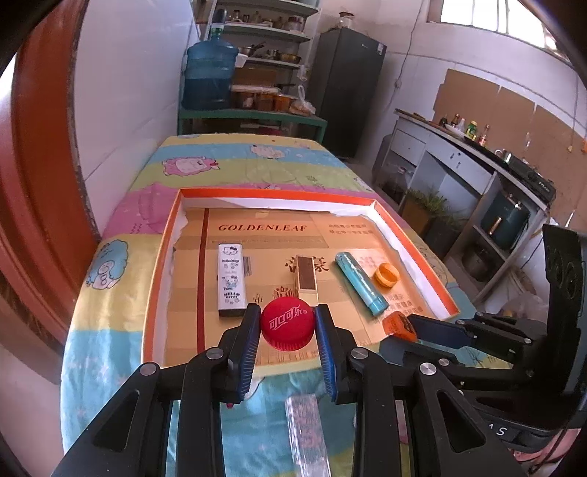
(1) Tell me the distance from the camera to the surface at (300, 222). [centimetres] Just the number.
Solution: 31.0
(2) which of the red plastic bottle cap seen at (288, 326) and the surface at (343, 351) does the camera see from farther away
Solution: red plastic bottle cap seen at (288, 326)
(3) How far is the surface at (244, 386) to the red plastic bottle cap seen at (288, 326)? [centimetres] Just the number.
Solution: 4.4
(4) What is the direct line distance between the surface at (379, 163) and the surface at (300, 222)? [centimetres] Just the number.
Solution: 173.8
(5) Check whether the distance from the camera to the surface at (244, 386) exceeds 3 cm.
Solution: yes
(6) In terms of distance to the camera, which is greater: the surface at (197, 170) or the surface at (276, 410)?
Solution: surface at (197, 170)
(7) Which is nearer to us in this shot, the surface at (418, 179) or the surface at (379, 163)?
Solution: surface at (418, 179)
